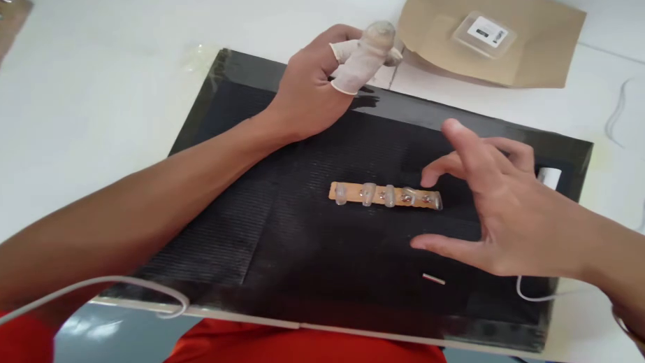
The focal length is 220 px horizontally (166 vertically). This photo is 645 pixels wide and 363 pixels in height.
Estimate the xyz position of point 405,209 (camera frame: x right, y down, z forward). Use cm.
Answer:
(8.7, 4.0, 22.1)

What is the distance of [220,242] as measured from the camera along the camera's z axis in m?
0.235

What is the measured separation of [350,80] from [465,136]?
0.288 ft

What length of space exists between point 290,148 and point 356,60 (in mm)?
130

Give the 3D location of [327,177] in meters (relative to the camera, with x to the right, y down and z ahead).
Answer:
(0.006, -0.006, 0.229)

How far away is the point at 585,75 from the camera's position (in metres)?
0.196

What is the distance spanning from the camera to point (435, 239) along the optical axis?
15.8cm

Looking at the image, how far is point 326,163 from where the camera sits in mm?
229

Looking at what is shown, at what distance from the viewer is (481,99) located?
211 mm

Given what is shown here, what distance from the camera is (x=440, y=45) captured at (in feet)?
0.697

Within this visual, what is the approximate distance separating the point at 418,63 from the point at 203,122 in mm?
244

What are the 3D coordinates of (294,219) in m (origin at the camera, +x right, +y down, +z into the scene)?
(-0.025, 0.049, 0.231)

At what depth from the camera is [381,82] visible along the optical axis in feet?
0.727

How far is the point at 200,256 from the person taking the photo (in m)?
0.239

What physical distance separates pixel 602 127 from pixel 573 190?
112 millimetres

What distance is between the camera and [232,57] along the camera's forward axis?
0.753 feet

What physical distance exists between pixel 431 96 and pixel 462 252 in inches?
8.19

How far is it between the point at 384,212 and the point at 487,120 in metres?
0.187
